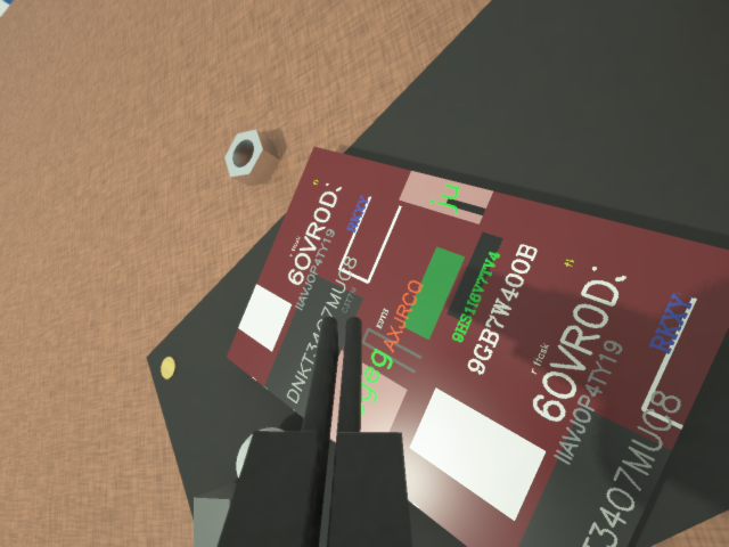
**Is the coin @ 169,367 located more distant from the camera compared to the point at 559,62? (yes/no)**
yes

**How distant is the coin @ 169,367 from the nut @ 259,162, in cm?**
Roughly 19.8 cm.

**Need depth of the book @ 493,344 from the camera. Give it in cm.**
About 19.2 cm.

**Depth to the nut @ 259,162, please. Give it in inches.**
Roughly 12.1 in from the viewpoint.

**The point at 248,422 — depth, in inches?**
Maybe 11.3 in.

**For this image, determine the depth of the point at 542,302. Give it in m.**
Somewhere near 0.184 m.

